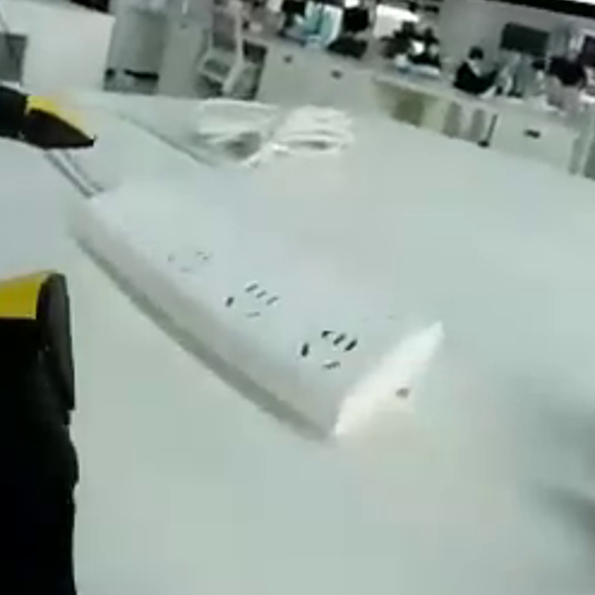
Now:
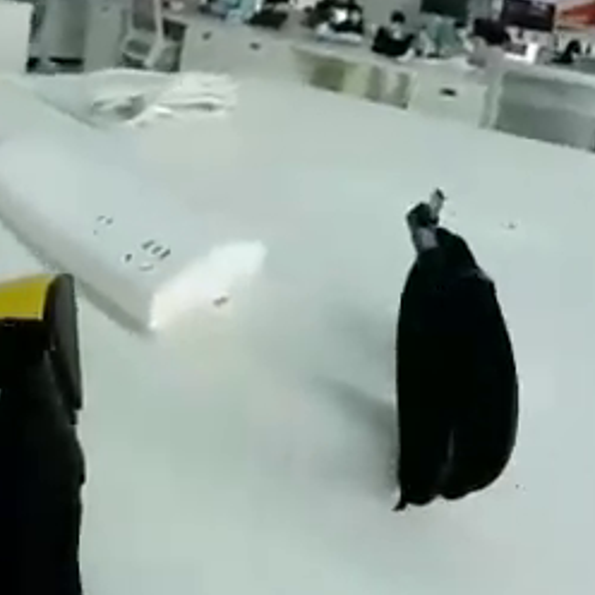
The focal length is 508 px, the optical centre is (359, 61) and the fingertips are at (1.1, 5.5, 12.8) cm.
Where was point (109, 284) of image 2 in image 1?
[267, 372]
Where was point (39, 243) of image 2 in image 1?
[163, 309]
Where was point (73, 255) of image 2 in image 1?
[209, 328]
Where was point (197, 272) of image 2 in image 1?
[386, 366]
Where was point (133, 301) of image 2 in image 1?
[312, 402]
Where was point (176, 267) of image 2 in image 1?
[366, 363]
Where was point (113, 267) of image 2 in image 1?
[283, 357]
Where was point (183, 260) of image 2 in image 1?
[374, 354]
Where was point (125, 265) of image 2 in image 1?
[303, 359]
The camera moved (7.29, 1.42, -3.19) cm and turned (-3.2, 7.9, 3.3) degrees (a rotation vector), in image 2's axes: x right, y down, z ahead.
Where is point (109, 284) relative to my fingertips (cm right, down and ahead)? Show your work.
Same point in image 1: (267, 372)
Lens distortion: too large to triangulate
Estimated depth ≈ 20.8 cm
Right of the camera ≈ -12.2 cm
Down from the camera ≈ 10.9 cm
From the fingertips = (right, down, depth) - fingertips = (-12.2, 10.9, 20.8) - (1.1, 5.5, 12.8) = (-13.3, 5.4, 8.0) cm
Is that point where the fingertips would close? no
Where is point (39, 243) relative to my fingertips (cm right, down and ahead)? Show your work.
Same point in image 1: (163, 309)
Lens distortion: too large to triangulate
Estimated depth ≈ 23.5 cm
Right of the camera ≈ -18.3 cm
Down from the camera ≈ 10.5 cm
From the fingertips = (right, down, depth) - fingertips = (-18.3, 10.5, 23.5) - (1.1, 5.5, 12.8) = (-19.4, 5.0, 10.7) cm
Is that point where the fingertips would close? no
